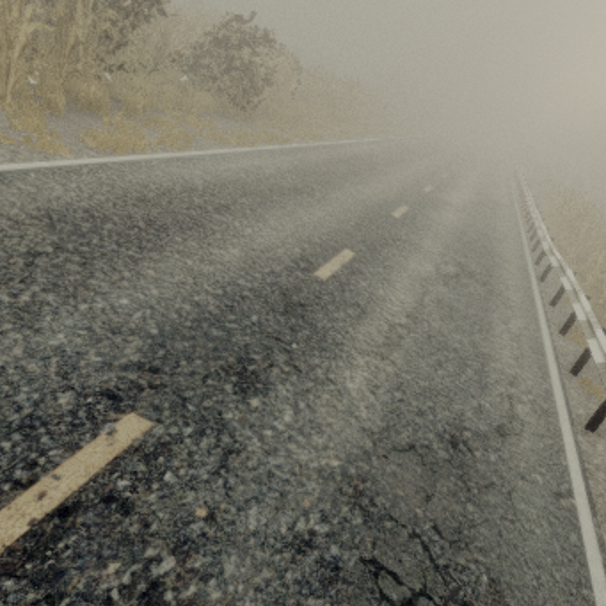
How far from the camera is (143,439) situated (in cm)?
364

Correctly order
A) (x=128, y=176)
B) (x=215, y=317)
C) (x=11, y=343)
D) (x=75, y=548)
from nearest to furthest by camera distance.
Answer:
(x=75, y=548)
(x=11, y=343)
(x=215, y=317)
(x=128, y=176)

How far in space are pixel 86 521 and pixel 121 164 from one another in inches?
268

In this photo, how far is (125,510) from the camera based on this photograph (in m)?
3.09

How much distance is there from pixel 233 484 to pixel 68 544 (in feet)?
3.49

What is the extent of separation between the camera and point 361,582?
3.23 metres

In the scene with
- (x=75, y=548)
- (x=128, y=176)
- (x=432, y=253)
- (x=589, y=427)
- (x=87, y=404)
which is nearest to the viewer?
(x=75, y=548)

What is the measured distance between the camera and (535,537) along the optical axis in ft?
14.3

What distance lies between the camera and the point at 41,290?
15.8 feet

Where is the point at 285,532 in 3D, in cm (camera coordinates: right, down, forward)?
(-10, 141, 336)

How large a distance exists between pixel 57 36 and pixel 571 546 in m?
11.1

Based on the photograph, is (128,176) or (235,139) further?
(235,139)

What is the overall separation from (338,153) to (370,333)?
12.4m

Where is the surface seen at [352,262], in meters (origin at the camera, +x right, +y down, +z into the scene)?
(0.78, -0.57, 8.68)

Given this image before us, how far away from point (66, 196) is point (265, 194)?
3.99 metres

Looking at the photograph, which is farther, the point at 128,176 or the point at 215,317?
the point at 128,176

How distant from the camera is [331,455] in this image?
13.8 feet

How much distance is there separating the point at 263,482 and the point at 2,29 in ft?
28.9

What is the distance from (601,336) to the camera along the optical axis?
787 cm

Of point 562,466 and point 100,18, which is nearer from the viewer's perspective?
point 562,466

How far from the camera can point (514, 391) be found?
6.88 meters

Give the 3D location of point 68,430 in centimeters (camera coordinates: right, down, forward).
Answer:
(-140, 79, 348)
